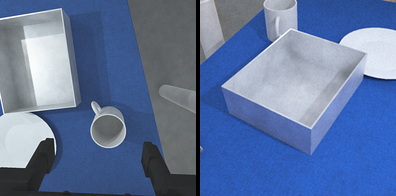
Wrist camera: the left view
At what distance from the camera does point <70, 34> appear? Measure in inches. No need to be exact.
I'd estimate 19 inches.
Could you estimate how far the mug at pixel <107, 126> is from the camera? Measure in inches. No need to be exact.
About 21 inches.
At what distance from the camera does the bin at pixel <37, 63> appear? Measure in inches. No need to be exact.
Estimated at 21 inches.
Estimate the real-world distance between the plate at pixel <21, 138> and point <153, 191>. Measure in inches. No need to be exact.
Around 18 inches.
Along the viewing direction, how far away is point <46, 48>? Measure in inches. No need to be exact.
About 21 inches from the camera.
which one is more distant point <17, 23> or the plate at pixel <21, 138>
The plate at pixel <21, 138>.
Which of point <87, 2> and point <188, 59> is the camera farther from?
The farther one is point <188, 59>.
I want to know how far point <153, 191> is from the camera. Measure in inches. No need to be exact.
Roughly 22 inches from the viewpoint.
